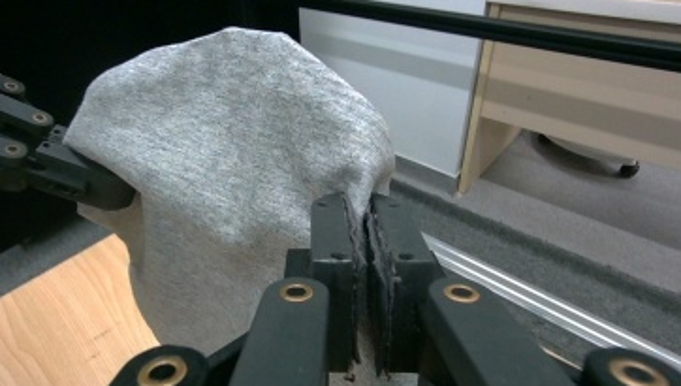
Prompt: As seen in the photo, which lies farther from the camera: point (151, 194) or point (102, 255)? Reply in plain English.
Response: Probably point (102, 255).

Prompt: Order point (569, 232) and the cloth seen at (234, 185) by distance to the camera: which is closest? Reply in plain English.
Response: The cloth seen at (234, 185), by the look of it.

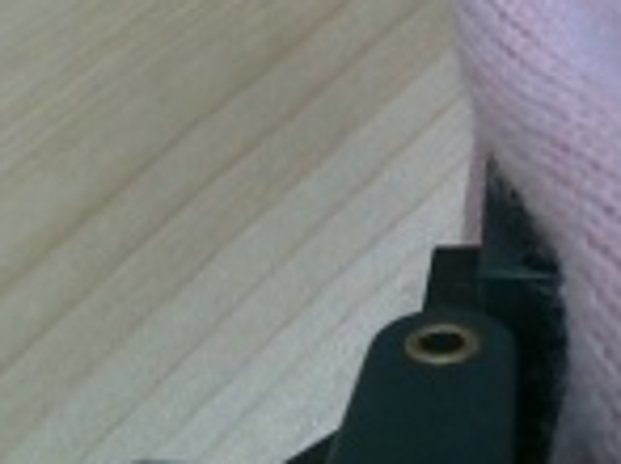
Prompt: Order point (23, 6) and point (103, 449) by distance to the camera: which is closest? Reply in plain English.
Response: Point (103, 449), by the look of it.

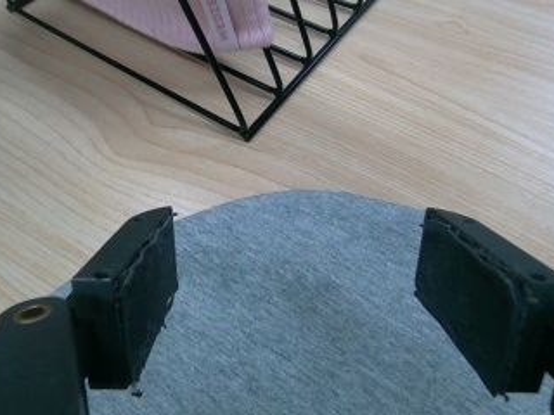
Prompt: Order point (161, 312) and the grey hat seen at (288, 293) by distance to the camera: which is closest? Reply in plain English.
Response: Point (161, 312), by the look of it.

